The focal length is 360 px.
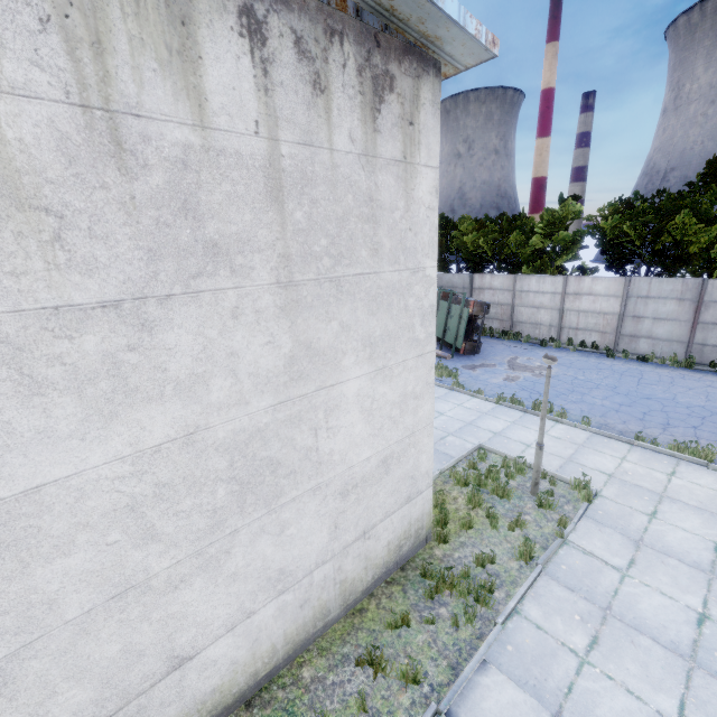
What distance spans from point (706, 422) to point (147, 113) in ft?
50.8

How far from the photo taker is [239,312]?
3645mm

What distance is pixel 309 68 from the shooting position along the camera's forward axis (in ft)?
12.0

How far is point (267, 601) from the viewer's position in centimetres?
463

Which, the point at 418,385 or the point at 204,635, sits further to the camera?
the point at 418,385

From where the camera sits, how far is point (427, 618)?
555 cm

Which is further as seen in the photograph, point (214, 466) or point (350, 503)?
point (350, 503)

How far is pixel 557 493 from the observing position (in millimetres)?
8328

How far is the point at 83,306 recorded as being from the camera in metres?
2.80

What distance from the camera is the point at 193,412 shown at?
3533 mm

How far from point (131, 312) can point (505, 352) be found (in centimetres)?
1883

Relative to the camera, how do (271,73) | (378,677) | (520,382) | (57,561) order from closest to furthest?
(57,561), (271,73), (378,677), (520,382)

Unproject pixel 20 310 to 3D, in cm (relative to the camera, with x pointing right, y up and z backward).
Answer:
(-242, 34, -257)

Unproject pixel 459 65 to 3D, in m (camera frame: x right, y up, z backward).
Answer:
(1.38, 4.00, -4.89)

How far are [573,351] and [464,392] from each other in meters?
8.54

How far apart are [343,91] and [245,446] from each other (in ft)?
13.3

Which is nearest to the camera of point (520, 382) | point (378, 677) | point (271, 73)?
point (271, 73)

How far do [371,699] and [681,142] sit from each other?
98282 millimetres

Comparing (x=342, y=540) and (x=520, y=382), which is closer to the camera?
(x=342, y=540)

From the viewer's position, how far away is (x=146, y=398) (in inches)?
127

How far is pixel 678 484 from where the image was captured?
845 cm

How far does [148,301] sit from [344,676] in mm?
5469

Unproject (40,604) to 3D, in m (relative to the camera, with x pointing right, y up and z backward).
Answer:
(-2.66, -2.06, -3.00)
